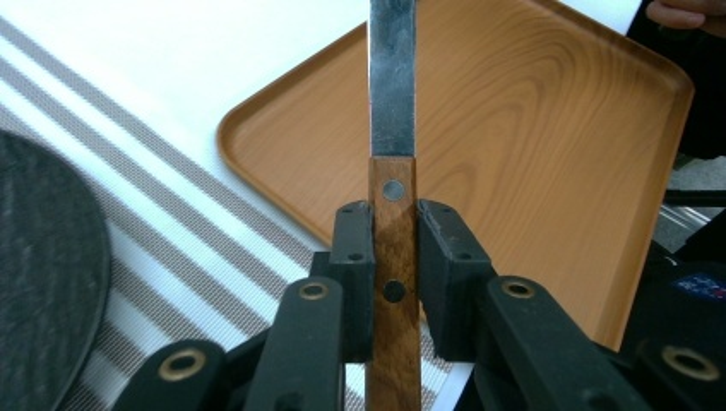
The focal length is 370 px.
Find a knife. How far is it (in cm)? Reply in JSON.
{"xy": [394, 365], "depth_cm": 8.8}
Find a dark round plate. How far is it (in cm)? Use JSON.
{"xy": [53, 235], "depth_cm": 18.4}
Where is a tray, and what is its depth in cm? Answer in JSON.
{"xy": [553, 105], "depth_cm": 32.0}
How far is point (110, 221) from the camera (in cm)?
20.8
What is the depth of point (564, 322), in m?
0.060
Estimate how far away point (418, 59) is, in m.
0.324
